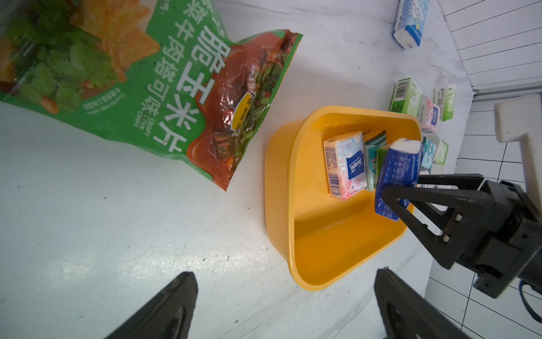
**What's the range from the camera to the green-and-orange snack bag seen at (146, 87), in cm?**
11 cm

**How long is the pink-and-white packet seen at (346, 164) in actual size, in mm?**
75 mm

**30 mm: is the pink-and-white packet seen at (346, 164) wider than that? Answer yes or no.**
yes

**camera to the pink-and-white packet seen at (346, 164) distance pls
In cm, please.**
23 cm

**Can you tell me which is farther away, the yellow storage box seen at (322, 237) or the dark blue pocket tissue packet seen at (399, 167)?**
the yellow storage box

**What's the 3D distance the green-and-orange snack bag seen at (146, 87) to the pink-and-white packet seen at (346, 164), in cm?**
21 cm

